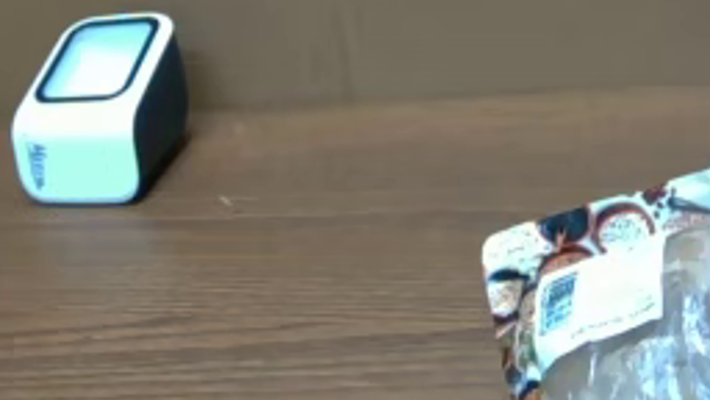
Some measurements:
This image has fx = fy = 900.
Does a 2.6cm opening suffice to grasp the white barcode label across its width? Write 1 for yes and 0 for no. 0
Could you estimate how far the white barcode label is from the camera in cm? 26.7
